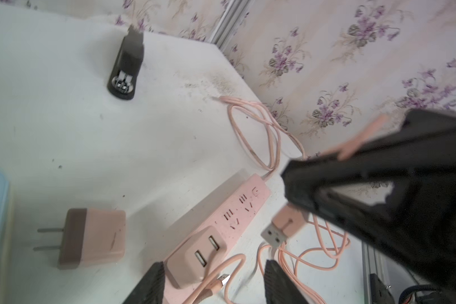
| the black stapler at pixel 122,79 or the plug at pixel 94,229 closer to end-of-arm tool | plug |
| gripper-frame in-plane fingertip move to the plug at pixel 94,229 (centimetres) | left by 10.1, then down by 2.9 |
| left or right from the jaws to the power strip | right |
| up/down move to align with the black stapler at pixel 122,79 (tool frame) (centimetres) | up by 6.4 |
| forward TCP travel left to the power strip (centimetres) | 13.0 |
